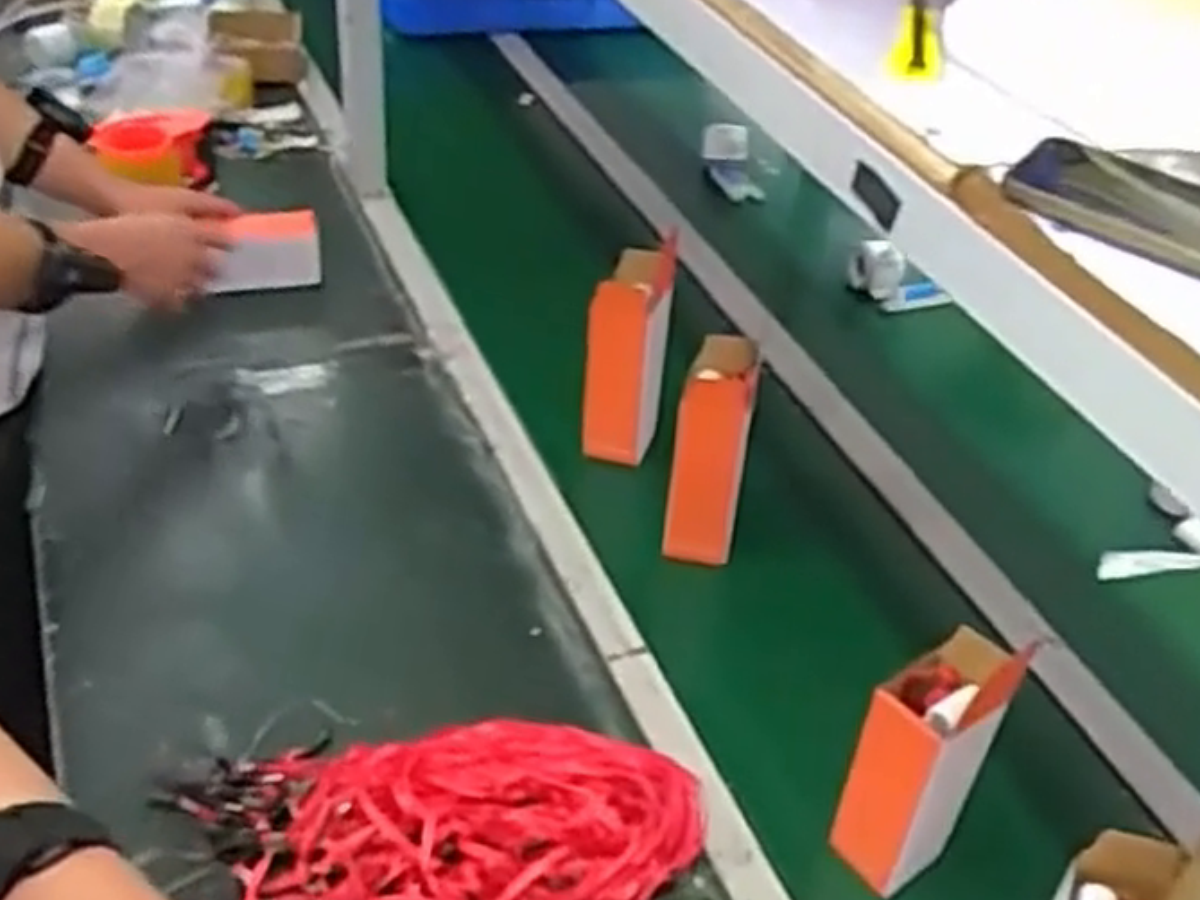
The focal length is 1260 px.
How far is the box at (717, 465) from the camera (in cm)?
110.0
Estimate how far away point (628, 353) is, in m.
1.17
